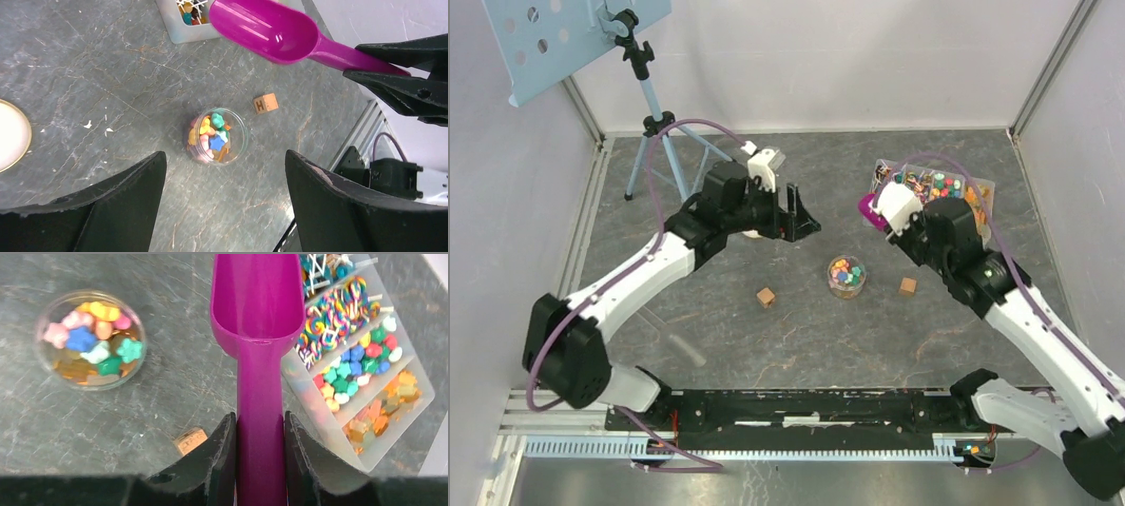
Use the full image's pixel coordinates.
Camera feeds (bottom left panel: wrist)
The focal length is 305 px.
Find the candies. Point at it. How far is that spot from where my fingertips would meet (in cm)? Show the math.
Where the fingertips would meet: pixel (262, 420), depth ~ 15.0 cm
Candies: pixel (90, 339), depth ~ 25.7 cm
Forward = object depth - fingertip depth = 25.7 - 15.0 = 10.7 cm
Right of the fingertips ~ -14.8 cm
Down from the fingertips ~ -5.6 cm
Distance = sqrt(forward**2 + right**2 + down**2) = sqrt(10.7**2 + (-14.8)**2 + (-5.6)**2) = 19.1 cm
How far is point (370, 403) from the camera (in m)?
0.44
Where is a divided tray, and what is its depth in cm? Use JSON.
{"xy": [370, 452], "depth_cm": 41.1}
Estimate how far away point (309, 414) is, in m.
0.40
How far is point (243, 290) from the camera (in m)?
0.21
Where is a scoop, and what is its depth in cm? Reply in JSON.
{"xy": [257, 300], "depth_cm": 21.3}
